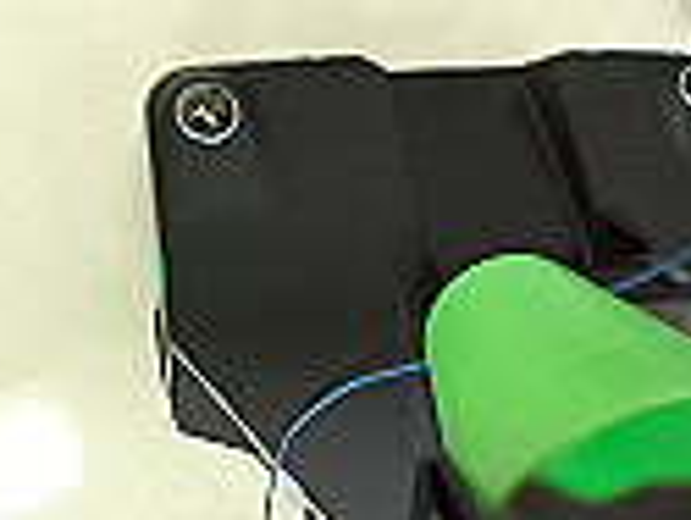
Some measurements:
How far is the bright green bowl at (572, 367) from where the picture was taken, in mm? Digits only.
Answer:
128
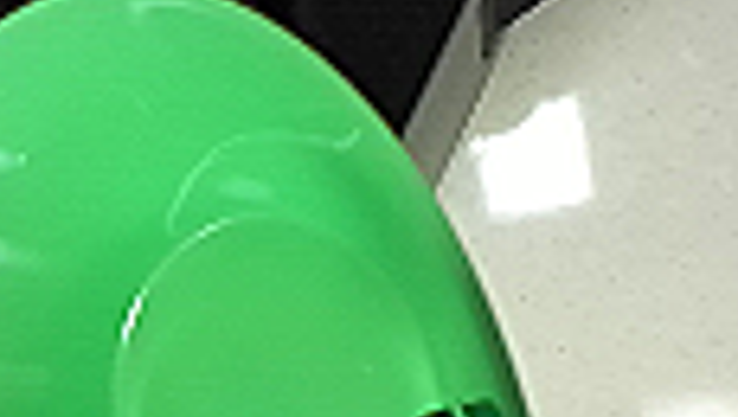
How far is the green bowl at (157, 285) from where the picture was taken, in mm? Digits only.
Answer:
193
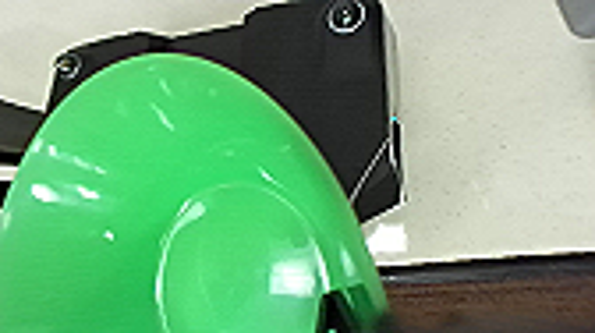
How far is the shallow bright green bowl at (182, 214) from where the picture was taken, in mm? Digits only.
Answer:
191
